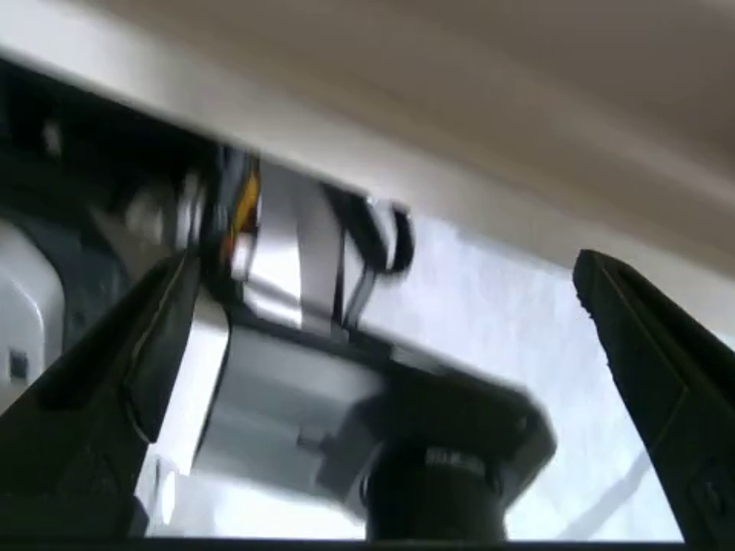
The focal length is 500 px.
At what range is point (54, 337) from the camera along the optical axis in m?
0.288

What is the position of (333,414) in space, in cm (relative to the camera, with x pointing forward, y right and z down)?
(30.5, -2.1, 8.5)

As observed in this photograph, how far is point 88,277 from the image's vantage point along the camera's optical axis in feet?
0.938

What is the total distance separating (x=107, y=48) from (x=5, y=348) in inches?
8.43

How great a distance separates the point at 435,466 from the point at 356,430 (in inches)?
2.05

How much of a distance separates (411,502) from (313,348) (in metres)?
0.103

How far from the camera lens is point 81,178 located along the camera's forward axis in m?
0.322

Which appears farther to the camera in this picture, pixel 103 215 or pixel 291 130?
pixel 103 215

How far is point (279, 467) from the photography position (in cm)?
32.3

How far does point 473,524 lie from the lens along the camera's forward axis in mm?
276

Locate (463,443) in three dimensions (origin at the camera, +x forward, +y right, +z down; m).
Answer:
(0.309, 0.059, 0.103)

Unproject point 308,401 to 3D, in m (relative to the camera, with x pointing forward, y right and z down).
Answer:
(0.302, -0.036, 0.076)

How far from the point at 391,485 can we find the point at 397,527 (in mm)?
27

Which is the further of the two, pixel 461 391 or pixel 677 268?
pixel 461 391

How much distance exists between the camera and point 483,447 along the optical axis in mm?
311

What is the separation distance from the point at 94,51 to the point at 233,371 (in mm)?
184

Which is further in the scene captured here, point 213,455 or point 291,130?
point 213,455

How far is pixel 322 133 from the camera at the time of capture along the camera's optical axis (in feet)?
0.562

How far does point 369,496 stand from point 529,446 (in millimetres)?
103

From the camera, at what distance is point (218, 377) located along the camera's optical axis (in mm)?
290

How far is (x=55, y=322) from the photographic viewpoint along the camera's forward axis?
0.941 feet
